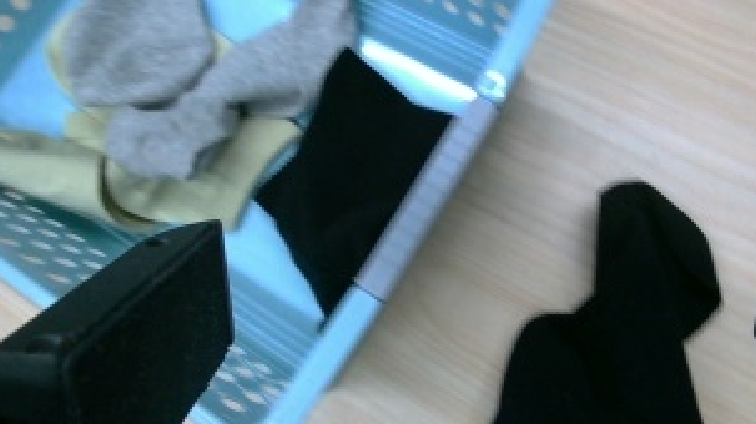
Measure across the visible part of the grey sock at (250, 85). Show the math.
Actual size ≈ 13.5 cm
Edges: (125, 167), (355, 17)
Apparent size = √((355 - 125)² + (167 - 17)²) = 275 px
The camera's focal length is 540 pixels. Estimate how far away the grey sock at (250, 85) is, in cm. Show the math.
Depth = focal length × actual size / apparent size = 540 × 13.5 / 275 = 26.5 cm
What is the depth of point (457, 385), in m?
0.252
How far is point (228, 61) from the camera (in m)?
0.288
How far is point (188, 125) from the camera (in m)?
0.256
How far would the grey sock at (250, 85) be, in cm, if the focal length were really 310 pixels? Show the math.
Depth = focal length × actual size / apparent size = 310 × 13.5 / 275 = 15.2 cm
